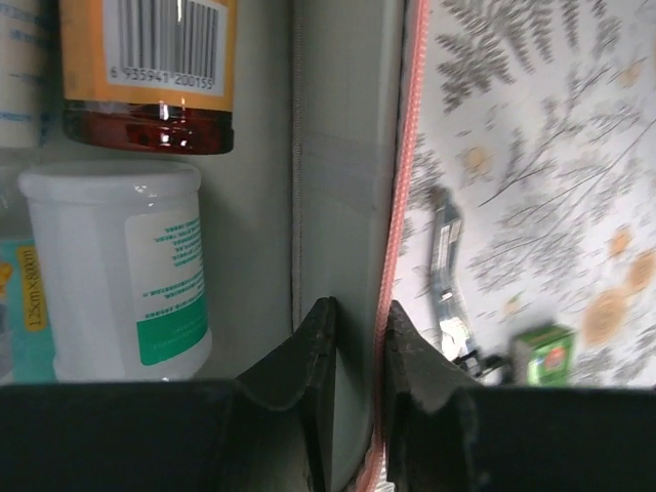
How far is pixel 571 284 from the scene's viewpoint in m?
0.262

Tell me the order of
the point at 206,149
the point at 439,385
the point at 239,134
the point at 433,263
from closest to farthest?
the point at 439,385 → the point at 206,149 → the point at 239,134 → the point at 433,263

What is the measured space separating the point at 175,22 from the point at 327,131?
0.050 metres

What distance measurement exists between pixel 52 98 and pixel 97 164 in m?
0.025

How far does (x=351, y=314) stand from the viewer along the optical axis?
0.406 ft

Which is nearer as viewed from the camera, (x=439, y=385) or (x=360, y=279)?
(x=439, y=385)

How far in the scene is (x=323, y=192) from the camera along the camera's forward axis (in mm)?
146

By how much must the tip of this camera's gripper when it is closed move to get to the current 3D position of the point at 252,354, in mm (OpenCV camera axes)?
(-44, 28, 52)

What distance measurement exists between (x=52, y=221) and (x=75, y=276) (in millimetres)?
17

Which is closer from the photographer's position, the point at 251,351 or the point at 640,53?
the point at 251,351

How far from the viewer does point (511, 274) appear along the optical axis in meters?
0.241

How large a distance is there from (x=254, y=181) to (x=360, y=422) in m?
0.102

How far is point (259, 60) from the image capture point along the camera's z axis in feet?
0.544

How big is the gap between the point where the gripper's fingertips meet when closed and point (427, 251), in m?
0.081

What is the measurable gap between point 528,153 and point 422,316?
102 millimetres

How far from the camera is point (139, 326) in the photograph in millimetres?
141

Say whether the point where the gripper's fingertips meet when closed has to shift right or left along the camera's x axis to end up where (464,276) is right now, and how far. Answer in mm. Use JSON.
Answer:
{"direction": "right", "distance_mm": 63}

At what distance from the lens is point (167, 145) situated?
5.17 inches

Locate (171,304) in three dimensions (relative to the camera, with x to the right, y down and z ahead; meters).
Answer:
(-0.050, 0.019, 0.146)

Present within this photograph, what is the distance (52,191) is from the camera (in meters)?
0.128

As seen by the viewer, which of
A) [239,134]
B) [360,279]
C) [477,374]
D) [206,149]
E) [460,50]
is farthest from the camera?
[477,374]

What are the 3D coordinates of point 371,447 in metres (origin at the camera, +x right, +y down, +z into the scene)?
(0.012, 0.055, 0.119)

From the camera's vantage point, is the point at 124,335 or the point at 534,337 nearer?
the point at 124,335

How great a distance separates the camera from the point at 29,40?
13.5 cm

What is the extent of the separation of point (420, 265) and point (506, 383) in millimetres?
109

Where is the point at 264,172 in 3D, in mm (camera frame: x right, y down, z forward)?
(-25, -29, 179)

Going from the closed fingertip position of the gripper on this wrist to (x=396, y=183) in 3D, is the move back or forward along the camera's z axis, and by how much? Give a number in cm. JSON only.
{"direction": "back", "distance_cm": 4.2}
